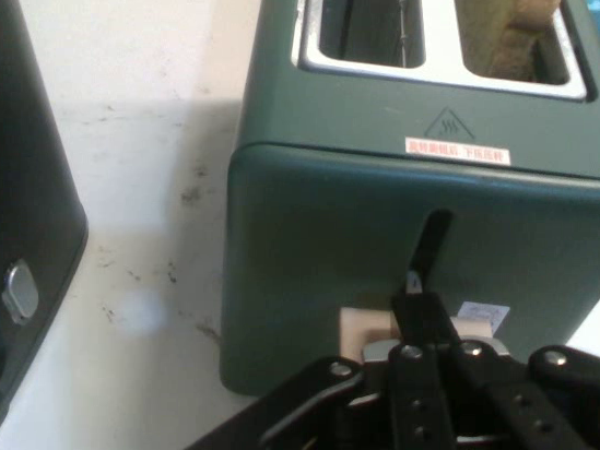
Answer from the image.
> From where the camera stands, is the point at (139, 363) or the point at (427, 155) closer?
Should be the point at (427, 155).
> From where the camera stands, is the point at (208, 153) or the point at (518, 91) closer?
Should be the point at (518, 91).
> From where the camera stands, is the point at (504, 62) or the point at (432, 419) closer?
Should be the point at (432, 419).
> What distance is the point at (459, 120) from the camera at?
Roughly 0.201 m.
> Please estimate how far the point at (427, 155) lies from the point at (432, 419).
Best guess: 0.095 m.
